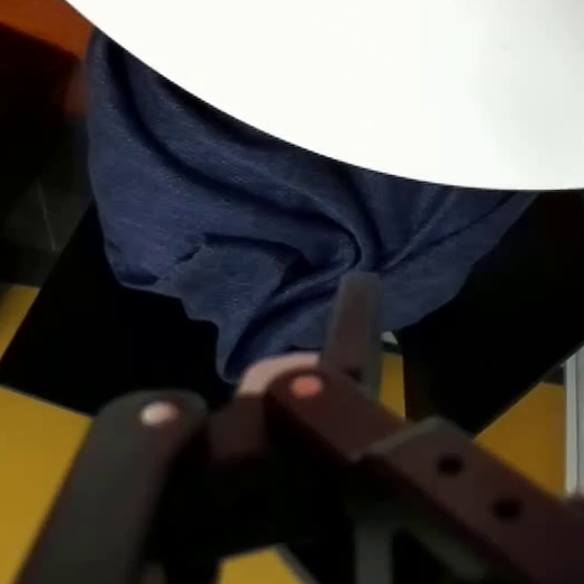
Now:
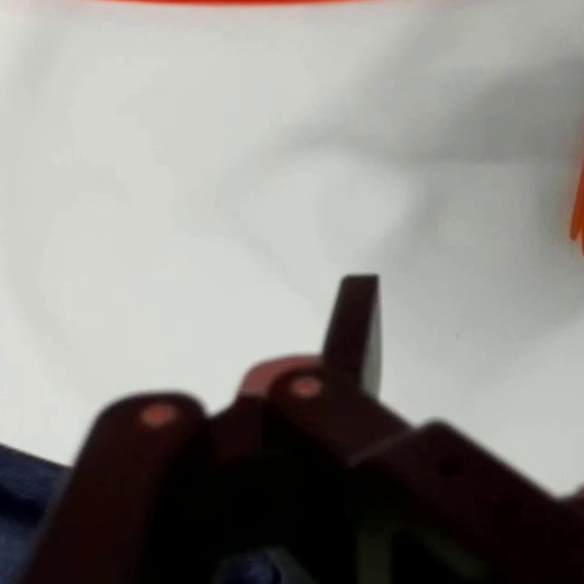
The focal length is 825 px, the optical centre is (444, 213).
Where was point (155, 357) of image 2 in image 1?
[304, 44]
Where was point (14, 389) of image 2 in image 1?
[213, 57]
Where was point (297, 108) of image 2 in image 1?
out of view
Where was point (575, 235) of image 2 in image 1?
out of view
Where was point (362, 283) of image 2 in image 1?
on the gripper
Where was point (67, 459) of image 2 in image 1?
[240, 113]
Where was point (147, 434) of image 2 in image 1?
on the gripper
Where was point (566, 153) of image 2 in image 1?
out of view
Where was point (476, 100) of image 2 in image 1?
out of view
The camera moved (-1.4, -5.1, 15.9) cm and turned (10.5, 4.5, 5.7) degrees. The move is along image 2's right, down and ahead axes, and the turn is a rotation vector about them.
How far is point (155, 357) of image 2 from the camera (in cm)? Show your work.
Match in image 1: (304, 44)
Lens distortion: small
With the camera's turn undone = (304, 44) rotated by (-10.5, -4.5, -5.7) degrees = (231, 214)
Parallax in y = 214 - 357 = -143 px
Pixels from centre = 214 - 213 = 1 px
Depth = (focal length * move down - pixels from centre * move ahead) / parallax = (825 * (-5.1) - 1 * 15.9) / (-143) = (-4207.5 - 15.9) / (-143) = -4223.4 / (-143) = 29.5 cm
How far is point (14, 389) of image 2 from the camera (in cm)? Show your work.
Match in image 1: (213, 57)
Lens distortion: small
With the camera's turn undone = (213, 57) rotated by (-10.5, -4.5, -5.7) degrees = (138, 235)
Parallax in y = 235 - 389 = -154 px
Pixels from centre = 235 - 213 = 22 px
Depth = (focal length * move down - pixels from centre * move ahead) / parallax = (825 * (-5.1) - 22 * 15.9) / (-154) = (-4207.5 - 349.8) / (-154) = -4557.3 / (-154) = 29.6 cm
